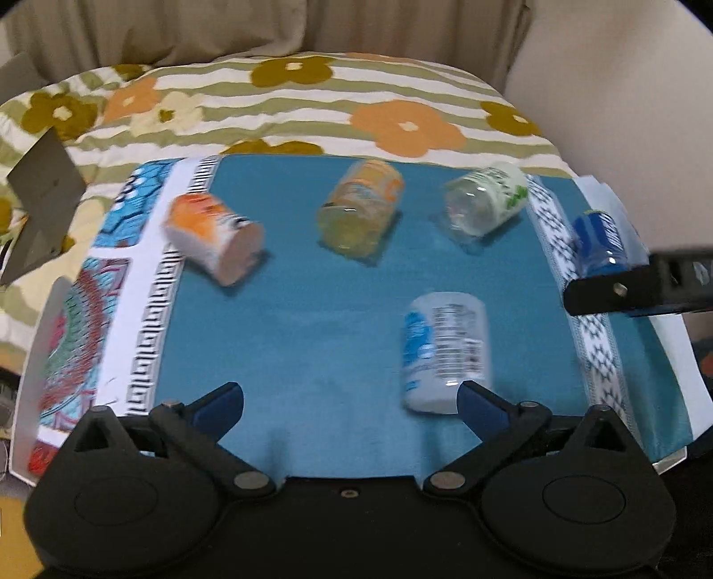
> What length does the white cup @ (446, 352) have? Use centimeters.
I make the white cup @ (446, 352) about 8.6 centimeters.
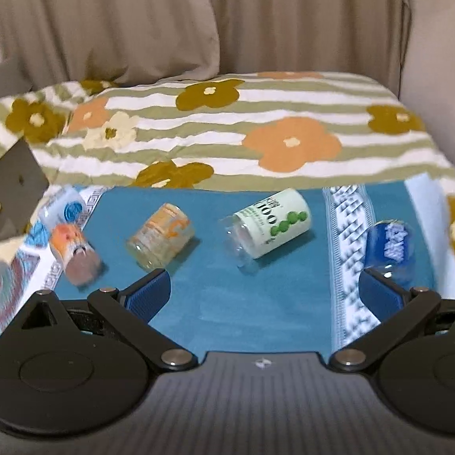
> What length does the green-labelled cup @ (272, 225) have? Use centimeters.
I make the green-labelled cup @ (272, 225) about 12.4 centimeters.
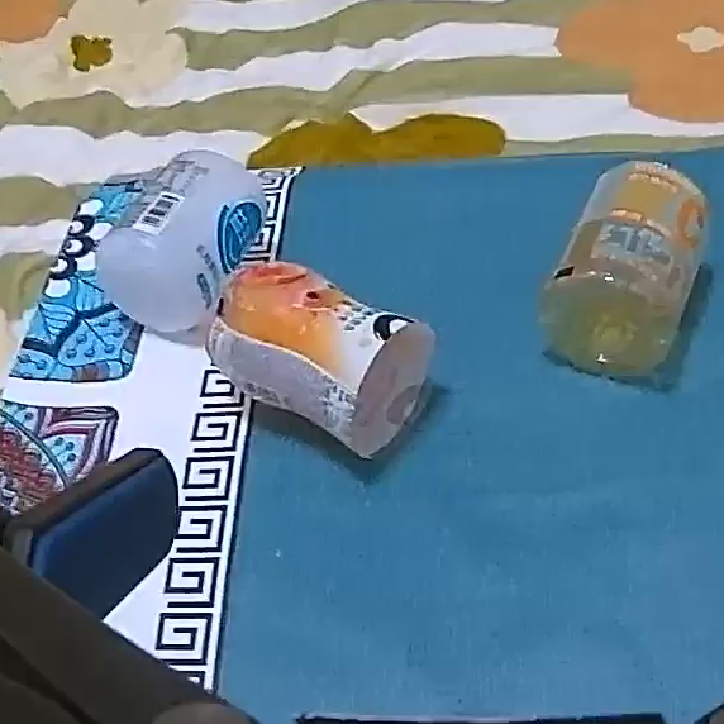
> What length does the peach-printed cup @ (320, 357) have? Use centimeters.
I make the peach-printed cup @ (320, 357) about 9.2 centimeters.
